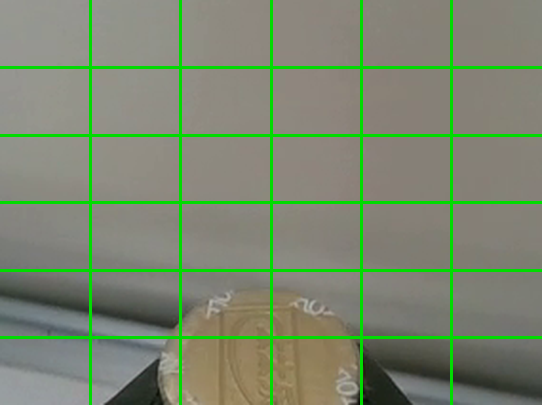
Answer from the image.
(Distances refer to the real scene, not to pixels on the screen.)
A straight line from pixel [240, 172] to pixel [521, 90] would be 0.13 meters long.
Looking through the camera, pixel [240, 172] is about 0.34 meters away.
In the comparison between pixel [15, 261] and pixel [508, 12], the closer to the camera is pixel [508, 12].
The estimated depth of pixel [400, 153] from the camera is 0.32 meters.
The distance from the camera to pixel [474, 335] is 0.38 meters.
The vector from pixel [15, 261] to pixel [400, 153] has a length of 0.22 meters.
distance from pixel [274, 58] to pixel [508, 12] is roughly 0.09 meters
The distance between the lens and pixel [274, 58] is 0.30 meters.
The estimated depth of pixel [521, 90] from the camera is 0.29 meters.
